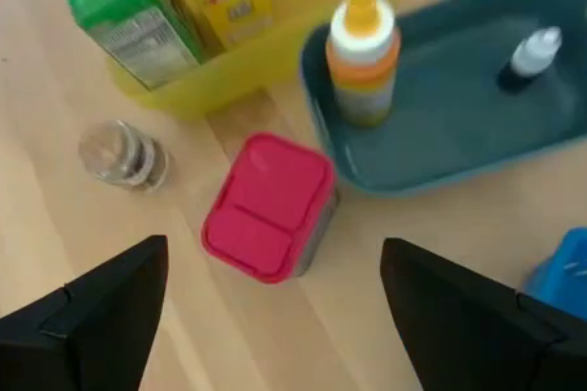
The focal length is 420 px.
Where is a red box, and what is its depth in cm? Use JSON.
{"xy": [268, 205], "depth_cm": 19.6}
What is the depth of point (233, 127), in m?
0.297
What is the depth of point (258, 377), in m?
0.261
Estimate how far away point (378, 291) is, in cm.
25.2
